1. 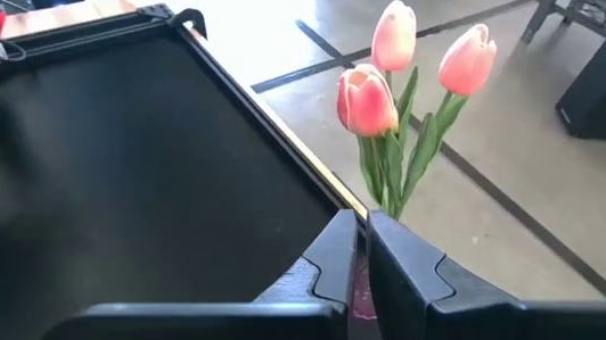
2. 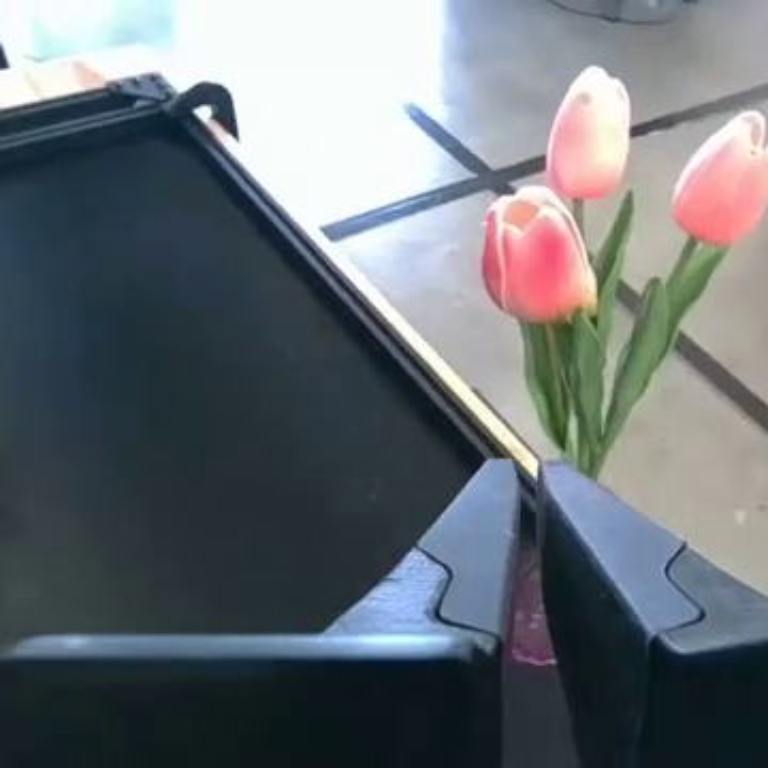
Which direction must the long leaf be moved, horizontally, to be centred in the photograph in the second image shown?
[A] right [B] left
B
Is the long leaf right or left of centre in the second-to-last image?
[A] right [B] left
A
